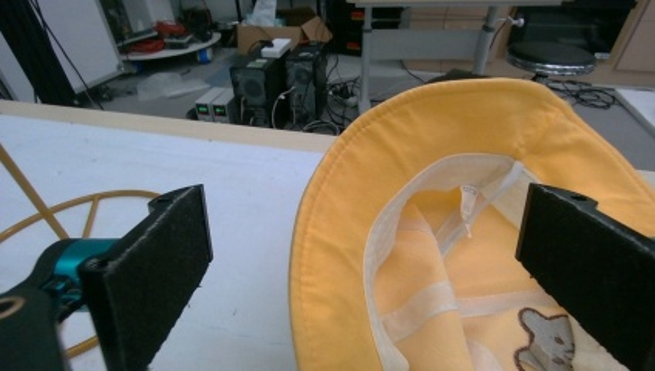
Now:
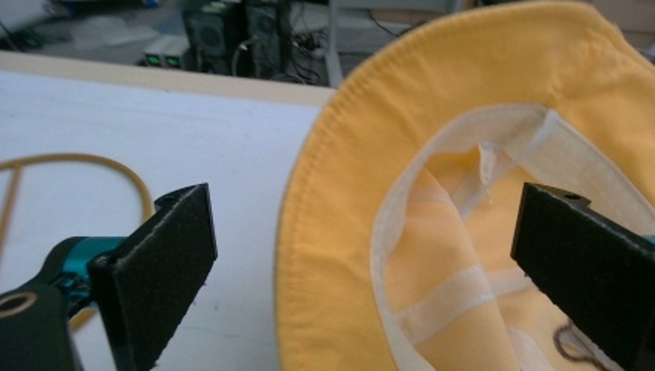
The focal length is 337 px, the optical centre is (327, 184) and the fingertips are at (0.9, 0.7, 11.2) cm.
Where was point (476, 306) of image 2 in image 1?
[442, 313]
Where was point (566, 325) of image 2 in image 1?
[526, 346]
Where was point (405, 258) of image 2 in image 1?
[390, 274]
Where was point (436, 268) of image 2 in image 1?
[414, 281]
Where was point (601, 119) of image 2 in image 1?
[558, 172]
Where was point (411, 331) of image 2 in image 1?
[391, 332]
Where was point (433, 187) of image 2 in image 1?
[418, 220]
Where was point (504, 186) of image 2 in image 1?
[480, 222]
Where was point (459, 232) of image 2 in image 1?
[435, 254]
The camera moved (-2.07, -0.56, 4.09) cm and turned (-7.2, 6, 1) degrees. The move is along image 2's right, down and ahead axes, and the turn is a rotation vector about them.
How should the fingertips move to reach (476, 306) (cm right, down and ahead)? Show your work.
Match in image 1: (442, 313)
Lens distortion: small
Without the rotation = (442, 313) rotated by (7.2, -6, -1) degrees = (402, 262)
Shift in x = 402 - 476 = -74 px
Pixels from centre = 402 - 327 = 75 px
Depth = (focal length · move right - pixels from centre · move ahead) / shift = (337 · (-2.07) - 75 · 4.09) / (-74) = (-697.59 - 306.75) / (-74) = -1004.34 / (-74) = 13.6 cm
Right of the camera = (x - centre x) · depth / focal length = (476 - 327) · 13.6 / 337 = 6.0 cm
Down from the camera = (y - centre y) · depth / focal length = (306 - 184) · 13.6 / 337 = 4.9 cm
From the fingertips = (right, down, depth) - fingertips = (6.0, 4.9, 13.6) - (0.9, 0.7, 11.2) = (5.1, 4.2, 2.4) cm
If I closed now, would that point be between the fingertips? no
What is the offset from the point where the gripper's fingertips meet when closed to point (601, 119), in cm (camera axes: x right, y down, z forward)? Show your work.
Match in image 1: (558, 172)
Lens distortion: small
Without the rotation = (558, 172) rotated by (7.2, -6, -1) degrees = (511, 128)
Shift in x = 511 - 601 = -90 px
Pixels from centre = 511 - 327 = 184 px
Depth = (focal length · move right - pixels from centre · move ahead) / shift = (337 · (-2.07) - 184 · 4.09) / (-90) = (-697.59 - 752.56) / (-90) = -1450.15 / (-90) = 16.1 cm
Right of the camera = (x - centre x) · depth / focal length = (601 - 327) · 16.1 / 337 = 13.1 cm
Down from the camera = (y - centre y) · depth / focal length = (119 - 184) · 16.1 / 337 = -3.1 cm
From the fingertips = (right, down, depth) - fingertips = (13.1, -3.1, 16.1) - (0.9, 0.7, 11.2) = (12.2, -3.8, 4.9) cm
If I closed now, would that point be between the fingertips? no
